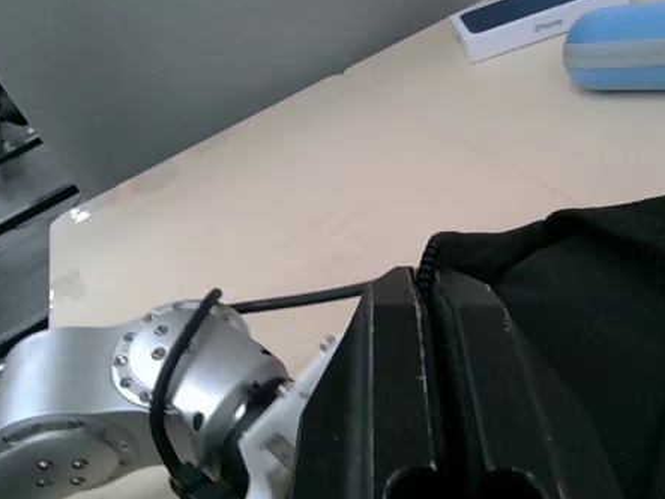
The actual distance between the spot at column 545, row 11 and the spot at column 598, row 465 is close to 620 millimetres.
The actual distance between the spot at column 553, row 226 and the spot at column 24, row 371 is close to 215 millimetres.
The actual distance between the spot at column 233, row 340 and the spot at column 108, row 301 is close to 280 millimetres.
Relative to the camera, the spot at column 553, row 226 sits at a depth of 122 millimetres.
